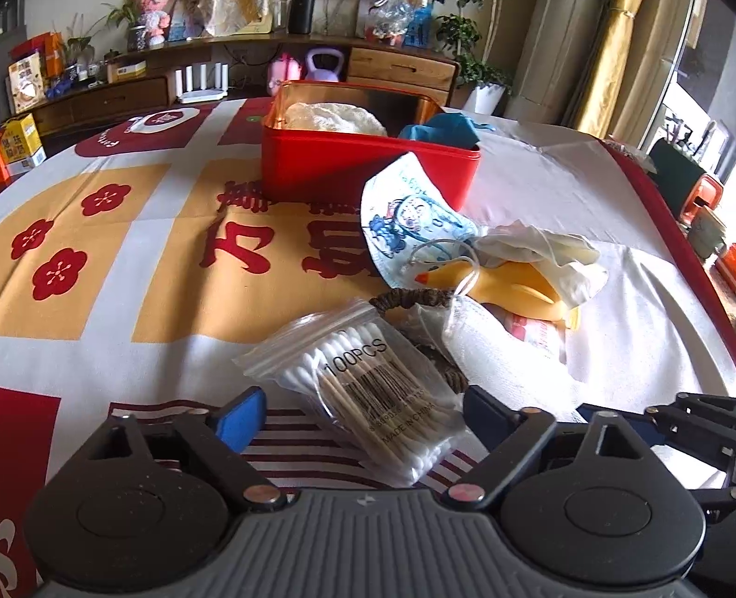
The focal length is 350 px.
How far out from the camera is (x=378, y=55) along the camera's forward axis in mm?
1248

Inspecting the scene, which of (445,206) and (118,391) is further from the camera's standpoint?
(445,206)

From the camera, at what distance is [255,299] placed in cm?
19.4

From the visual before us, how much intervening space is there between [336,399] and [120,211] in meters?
0.245

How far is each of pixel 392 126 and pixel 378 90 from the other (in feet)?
0.167

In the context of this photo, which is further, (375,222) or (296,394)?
(375,222)

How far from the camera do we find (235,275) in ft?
0.659

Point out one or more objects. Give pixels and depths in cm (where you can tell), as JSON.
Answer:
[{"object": "yellow rubber toy", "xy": [508, 291], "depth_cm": 20.2}, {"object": "red tin", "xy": [368, 170]}, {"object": "cream glove", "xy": [545, 249], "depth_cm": 18.6}, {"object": "brown scrunchie", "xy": [406, 296], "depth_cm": 18.4}, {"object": "cartoon face mask", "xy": [410, 226], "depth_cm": 23.7}]

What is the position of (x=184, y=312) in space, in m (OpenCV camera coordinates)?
(-0.104, 0.007, 0.179)

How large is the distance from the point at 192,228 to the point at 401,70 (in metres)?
1.481

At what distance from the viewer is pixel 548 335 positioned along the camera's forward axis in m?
0.208

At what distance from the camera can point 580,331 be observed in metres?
0.221

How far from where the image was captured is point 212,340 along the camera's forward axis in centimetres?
16.8

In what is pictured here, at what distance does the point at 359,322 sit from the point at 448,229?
0.416ft

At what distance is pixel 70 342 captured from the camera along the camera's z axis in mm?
148

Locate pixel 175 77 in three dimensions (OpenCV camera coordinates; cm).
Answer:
(-88.6, -103.3, 118.9)

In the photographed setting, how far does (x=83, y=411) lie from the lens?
0.125 meters

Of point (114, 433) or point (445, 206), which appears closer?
point (114, 433)
